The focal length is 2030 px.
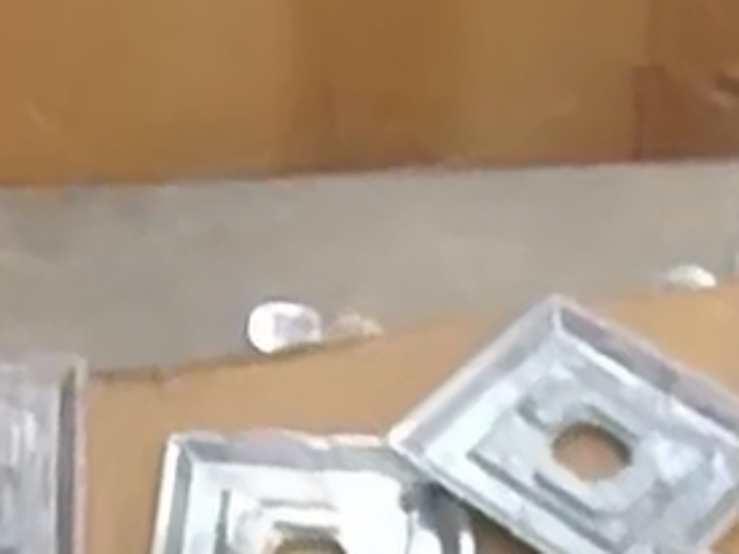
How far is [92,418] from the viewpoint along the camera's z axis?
625mm

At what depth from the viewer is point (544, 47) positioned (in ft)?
2.734

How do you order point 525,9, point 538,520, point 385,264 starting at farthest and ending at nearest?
point 525,9, point 385,264, point 538,520

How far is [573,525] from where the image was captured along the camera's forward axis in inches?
23.38

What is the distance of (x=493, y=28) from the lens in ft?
2.705

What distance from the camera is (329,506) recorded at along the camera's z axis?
599mm

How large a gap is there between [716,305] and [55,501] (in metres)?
0.222

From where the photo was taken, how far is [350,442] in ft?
2.008

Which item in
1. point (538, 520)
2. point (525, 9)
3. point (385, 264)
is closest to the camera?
point (538, 520)

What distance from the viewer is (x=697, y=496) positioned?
0.606 m

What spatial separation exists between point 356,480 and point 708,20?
0.356 m

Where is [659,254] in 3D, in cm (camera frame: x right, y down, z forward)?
(9.6, -0.8, 68.7)

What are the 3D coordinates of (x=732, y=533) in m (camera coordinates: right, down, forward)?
(0.102, 0.072, 0.587)

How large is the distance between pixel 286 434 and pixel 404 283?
0.092 metres

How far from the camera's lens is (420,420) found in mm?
615

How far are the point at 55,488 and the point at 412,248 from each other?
0.156 meters

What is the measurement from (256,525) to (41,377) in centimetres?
9.2

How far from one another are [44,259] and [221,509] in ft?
0.426

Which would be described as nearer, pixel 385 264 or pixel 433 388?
pixel 433 388

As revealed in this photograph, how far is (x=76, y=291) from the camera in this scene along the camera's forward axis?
0.680 m

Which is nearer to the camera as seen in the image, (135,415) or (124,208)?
(135,415)

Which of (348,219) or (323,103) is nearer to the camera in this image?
(348,219)

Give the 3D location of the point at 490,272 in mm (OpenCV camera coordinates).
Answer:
(40, -1, 688)
